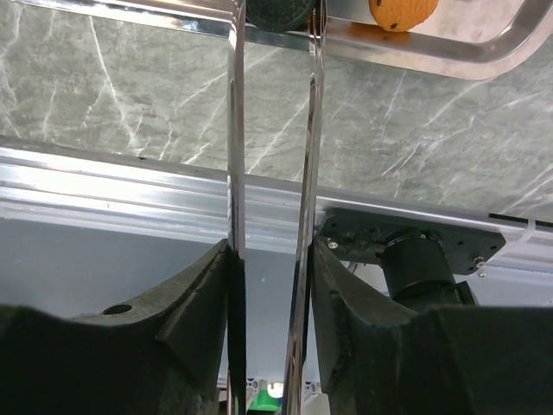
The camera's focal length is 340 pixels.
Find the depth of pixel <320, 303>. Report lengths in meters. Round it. Pixel <320, 303> lies at roughly 0.10 m from the camera.
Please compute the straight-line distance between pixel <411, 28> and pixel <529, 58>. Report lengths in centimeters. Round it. In the real scene, pixel <411, 28> and pixel <529, 58> are separated by 9 cm, point to point.
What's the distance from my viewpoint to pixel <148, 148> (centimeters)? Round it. From the lens, pixel <148, 148> is about 28 cm away.
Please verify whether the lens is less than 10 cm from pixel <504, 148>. No
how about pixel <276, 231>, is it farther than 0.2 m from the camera Yes
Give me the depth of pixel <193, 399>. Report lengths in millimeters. Pixel <193, 399> appears at a camera distance of 85 mm.
